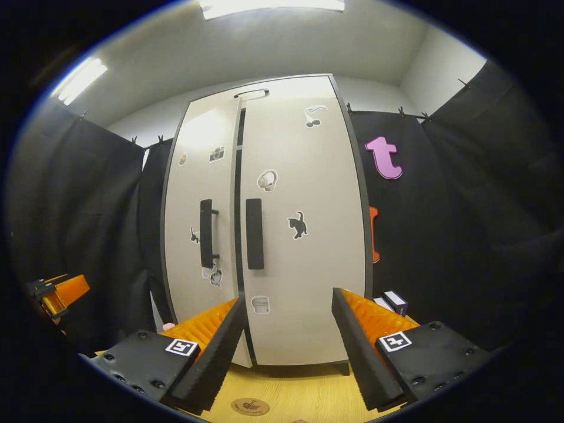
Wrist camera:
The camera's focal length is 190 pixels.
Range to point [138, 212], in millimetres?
1233 mm.
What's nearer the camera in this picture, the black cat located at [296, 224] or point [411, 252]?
The black cat located at [296, 224].
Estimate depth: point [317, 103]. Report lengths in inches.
19.0 in.
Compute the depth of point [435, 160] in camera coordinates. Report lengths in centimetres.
86.6 cm.
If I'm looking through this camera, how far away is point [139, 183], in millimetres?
1258 mm.
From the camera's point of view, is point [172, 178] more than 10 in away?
Yep.
